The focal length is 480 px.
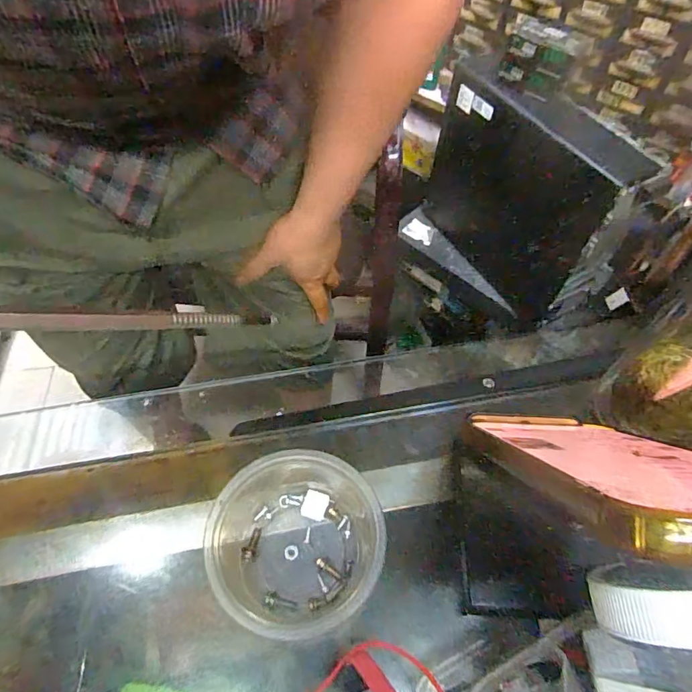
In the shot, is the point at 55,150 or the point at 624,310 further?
the point at 624,310

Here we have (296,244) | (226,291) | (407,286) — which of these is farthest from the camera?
(407,286)

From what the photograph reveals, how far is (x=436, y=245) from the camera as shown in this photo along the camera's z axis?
2.906ft

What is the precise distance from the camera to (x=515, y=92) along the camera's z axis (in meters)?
0.63

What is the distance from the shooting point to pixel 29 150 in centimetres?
42.8

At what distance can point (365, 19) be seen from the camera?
37.5 centimetres

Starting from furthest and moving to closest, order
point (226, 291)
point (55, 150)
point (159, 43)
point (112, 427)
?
point (112, 427) > point (226, 291) > point (55, 150) > point (159, 43)

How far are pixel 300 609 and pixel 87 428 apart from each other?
824 millimetres

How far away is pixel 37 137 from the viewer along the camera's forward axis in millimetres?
419

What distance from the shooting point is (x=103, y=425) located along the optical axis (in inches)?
34.75

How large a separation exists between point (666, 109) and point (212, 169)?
0.67 meters

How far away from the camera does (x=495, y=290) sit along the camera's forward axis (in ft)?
2.66

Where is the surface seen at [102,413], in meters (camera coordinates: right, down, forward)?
(-0.448, 0.124, 0.890)

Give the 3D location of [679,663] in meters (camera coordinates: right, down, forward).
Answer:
(0.099, 0.094, 0.143)

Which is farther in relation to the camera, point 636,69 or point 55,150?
point 636,69

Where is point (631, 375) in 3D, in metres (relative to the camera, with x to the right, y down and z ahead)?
(0.379, 0.039, 0.641)

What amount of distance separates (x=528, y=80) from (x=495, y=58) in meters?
0.26

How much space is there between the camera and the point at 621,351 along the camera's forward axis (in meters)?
0.67

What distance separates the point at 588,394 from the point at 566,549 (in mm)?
592

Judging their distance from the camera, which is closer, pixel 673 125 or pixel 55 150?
pixel 55 150

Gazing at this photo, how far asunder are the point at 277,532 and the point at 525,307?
24.97 inches

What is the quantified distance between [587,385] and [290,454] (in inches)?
25.11

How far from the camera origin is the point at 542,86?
1.950ft
